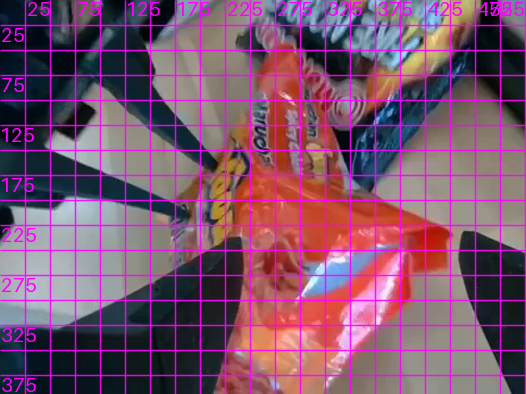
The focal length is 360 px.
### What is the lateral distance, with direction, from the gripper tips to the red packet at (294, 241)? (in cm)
Left: 1.8 centimetres

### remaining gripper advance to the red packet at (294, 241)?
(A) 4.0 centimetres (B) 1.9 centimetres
(B) 1.9 centimetres

